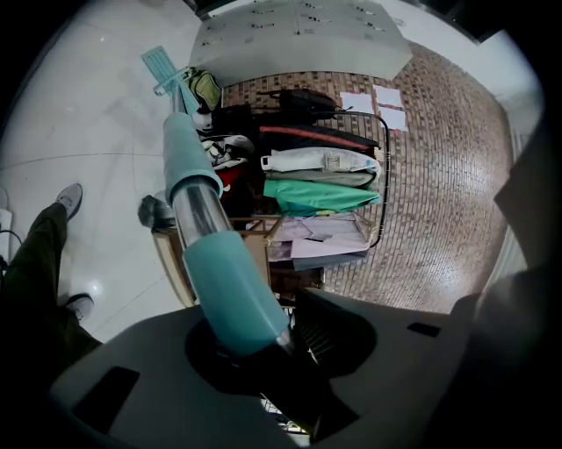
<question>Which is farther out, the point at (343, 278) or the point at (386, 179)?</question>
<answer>the point at (343, 278)</answer>
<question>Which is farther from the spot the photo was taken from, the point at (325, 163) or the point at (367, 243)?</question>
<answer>the point at (367, 243)</answer>
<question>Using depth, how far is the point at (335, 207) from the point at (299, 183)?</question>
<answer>10 in</answer>
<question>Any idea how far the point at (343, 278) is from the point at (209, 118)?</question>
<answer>84 in</answer>
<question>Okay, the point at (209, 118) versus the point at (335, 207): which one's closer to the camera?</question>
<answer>the point at (335, 207)</answer>
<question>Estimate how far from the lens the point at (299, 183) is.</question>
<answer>26 in</answer>
